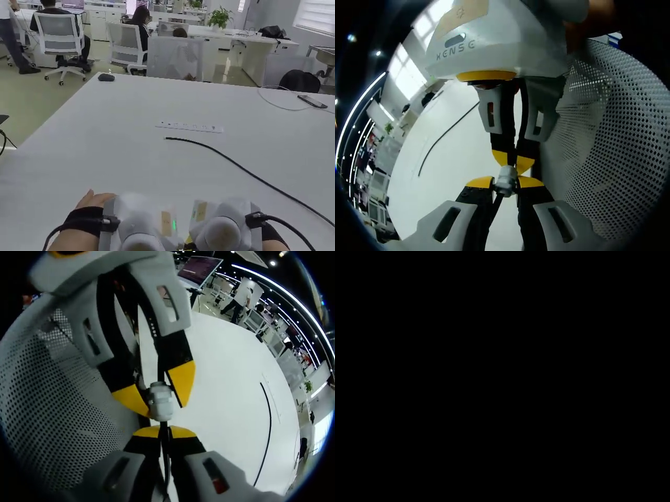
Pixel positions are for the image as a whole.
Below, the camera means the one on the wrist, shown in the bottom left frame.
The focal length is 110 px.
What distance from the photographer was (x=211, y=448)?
19.3cm

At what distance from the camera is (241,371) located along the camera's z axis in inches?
14.15

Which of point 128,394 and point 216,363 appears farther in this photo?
point 216,363

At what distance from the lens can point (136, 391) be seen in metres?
0.072

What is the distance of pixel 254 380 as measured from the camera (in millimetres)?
360

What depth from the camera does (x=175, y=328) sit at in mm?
61

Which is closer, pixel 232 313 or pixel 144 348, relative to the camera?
pixel 144 348

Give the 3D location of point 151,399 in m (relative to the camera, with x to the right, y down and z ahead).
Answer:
(-0.012, 0.015, 0.077)

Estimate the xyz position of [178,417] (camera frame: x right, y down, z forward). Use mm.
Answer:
(24, 83, 219)

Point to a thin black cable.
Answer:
[166,460]

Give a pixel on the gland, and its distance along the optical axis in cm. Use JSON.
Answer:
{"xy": [159, 400], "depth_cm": 7.5}

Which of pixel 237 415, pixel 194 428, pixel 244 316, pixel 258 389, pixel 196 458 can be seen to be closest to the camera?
pixel 196 458

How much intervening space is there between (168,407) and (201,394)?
20.4 centimetres

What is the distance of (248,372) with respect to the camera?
37.2 cm

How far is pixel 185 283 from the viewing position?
0.441 m

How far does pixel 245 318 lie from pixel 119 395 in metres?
3.412

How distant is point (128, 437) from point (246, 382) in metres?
0.411

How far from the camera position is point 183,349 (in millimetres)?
67

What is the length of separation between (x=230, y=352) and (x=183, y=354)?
0.438 metres
